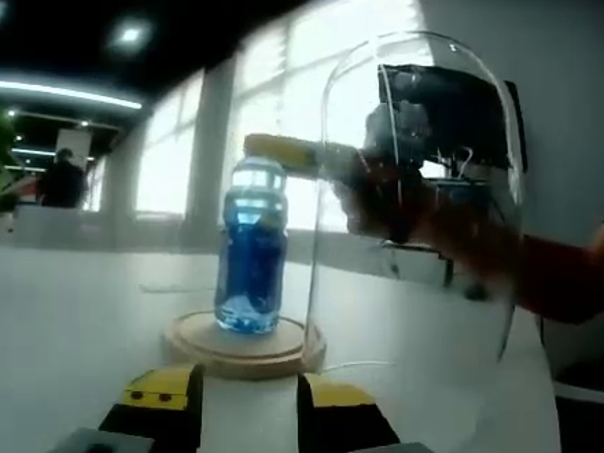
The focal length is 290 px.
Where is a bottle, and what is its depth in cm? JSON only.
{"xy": [253, 212], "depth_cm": 28.1}
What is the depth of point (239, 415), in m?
0.18
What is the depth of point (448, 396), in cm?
19.2
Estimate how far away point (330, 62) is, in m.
1.59
